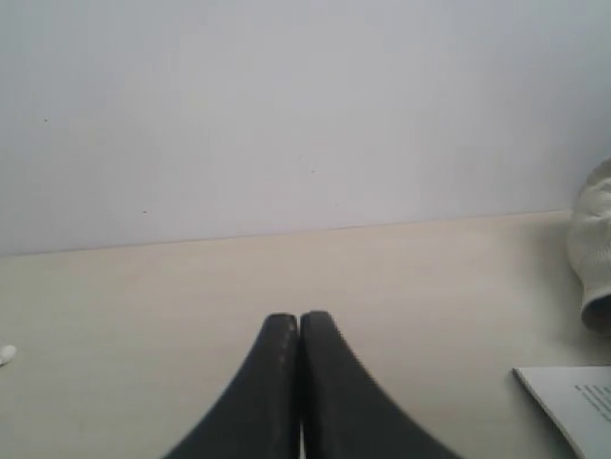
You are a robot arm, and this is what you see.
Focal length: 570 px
<question>Say the depth of the point at <31, 291>.
1: 24.1 in
2: 35.4 in
3: 16.4 in</question>
<answer>1</answer>
<question>Tell me which of the point at <541, 235> and the point at <46, 415> is more distant from the lens.
1: the point at <46, 415>
2: the point at <541, 235></question>
<answer>2</answer>
<question>Check whether the distance from the camera to the point at <321, 442> is below 4 in.
1: No
2: Yes</question>
<answer>2</answer>
<question>Which is further into the scene, the point at <566, 409> or the point at <514, 220>?
1: the point at <514, 220>
2: the point at <566, 409></question>
<answer>1</answer>
<question>Depth to the point at <400, 346>, please.
1: 19.6 in
2: 28.1 in
3: 13.7 in</question>
<answer>1</answer>
